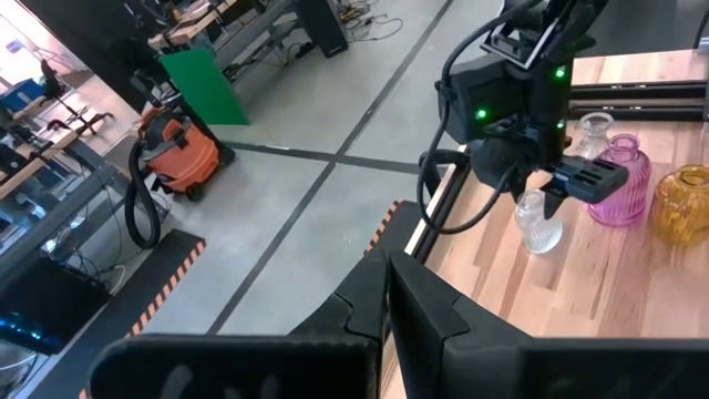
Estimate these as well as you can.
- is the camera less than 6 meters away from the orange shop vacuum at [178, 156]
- yes
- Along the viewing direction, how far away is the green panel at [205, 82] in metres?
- about 3.18 meters
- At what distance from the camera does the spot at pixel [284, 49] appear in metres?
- about 4.20 meters
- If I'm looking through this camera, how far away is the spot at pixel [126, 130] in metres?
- about 4.33 meters
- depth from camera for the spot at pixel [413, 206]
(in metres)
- about 1.80 meters
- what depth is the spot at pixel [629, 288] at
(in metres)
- about 0.43 meters
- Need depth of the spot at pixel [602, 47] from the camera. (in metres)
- about 1.79 meters
